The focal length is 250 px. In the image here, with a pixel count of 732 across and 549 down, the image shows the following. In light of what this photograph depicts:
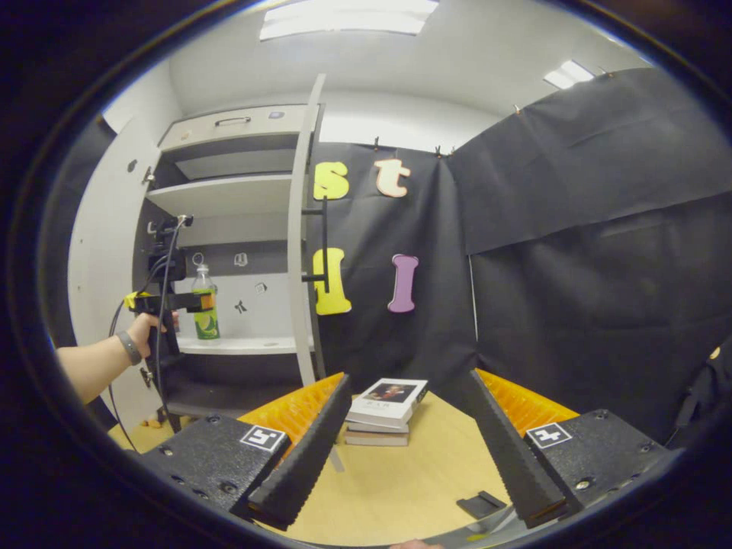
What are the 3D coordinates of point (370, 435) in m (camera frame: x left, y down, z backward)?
(0.008, 0.510, -0.551)

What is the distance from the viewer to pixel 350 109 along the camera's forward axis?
1330mm

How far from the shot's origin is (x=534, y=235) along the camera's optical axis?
75.6 cm

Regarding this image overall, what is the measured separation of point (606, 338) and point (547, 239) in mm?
472

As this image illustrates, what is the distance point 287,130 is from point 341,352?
936mm

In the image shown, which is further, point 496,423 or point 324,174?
point 324,174

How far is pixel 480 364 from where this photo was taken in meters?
1.039

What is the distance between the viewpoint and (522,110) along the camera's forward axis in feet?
2.335

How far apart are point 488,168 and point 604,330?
947 millimetres

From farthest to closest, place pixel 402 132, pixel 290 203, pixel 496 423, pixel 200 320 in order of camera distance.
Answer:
pixel 402 132, pixel 200 320, pixel 290 203, pixel 496 423

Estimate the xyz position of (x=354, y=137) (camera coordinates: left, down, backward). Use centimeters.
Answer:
(10.1, -91.3, -123.8)

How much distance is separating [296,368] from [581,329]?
1.019 m

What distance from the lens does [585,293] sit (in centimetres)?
57.1

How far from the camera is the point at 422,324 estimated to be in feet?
3.538

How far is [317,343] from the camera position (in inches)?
19.77

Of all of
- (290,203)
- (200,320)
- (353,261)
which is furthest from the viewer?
(353,261)

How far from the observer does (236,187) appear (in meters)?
0.536

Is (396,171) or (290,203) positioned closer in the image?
(290,203)

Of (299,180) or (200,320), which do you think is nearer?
(299,180)

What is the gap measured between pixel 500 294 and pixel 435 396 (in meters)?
0.560

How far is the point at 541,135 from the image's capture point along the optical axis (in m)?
0.651

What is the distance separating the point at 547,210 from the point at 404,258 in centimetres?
64.9

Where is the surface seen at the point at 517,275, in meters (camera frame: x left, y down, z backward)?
(-0.610, 0.003, -0.854)
